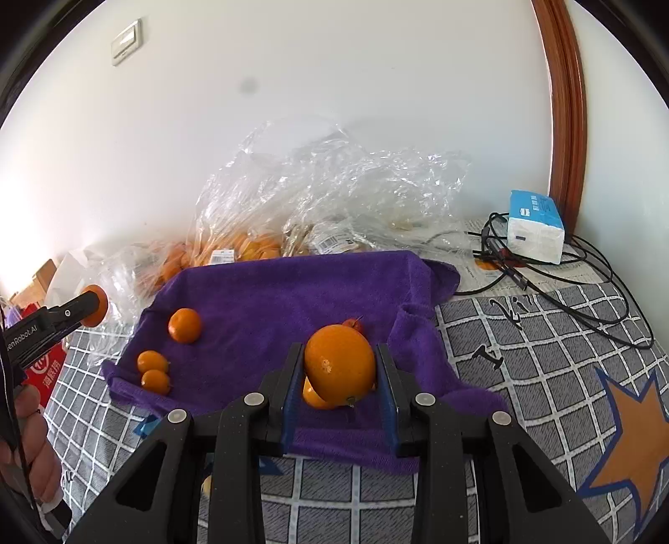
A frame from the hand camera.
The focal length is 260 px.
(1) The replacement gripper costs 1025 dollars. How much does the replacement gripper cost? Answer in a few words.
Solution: 1025 dollars
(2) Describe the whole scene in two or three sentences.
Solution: A black gripper reaches over a purple towel with several orange fruits of different sizes on it, and the towel lies on a grey checked cover with star shapes. Behind it are clear plastic bags with more orange fruit, a blue and white box and a tangle of black cable against a white wall. At the left, a hand is by another black device that has an orange fruit at its tip.
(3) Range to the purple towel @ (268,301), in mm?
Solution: 302 mm
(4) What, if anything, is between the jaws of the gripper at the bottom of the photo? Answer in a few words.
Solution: An orange, round fruit
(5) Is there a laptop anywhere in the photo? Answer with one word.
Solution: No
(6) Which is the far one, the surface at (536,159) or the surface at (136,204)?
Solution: the surface at (136,204)
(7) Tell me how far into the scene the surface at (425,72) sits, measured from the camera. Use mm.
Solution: 281 mm
